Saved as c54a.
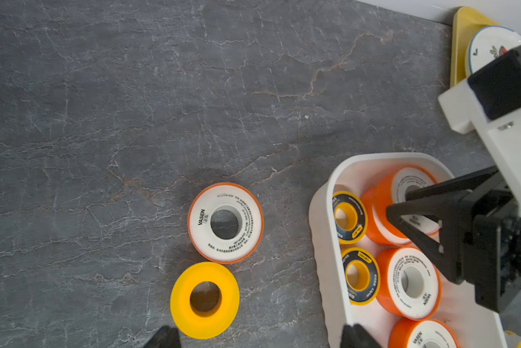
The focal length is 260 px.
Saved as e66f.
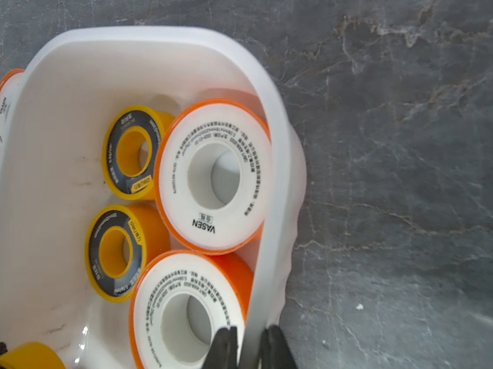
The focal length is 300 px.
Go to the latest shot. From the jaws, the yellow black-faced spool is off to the left as seen in the photo.
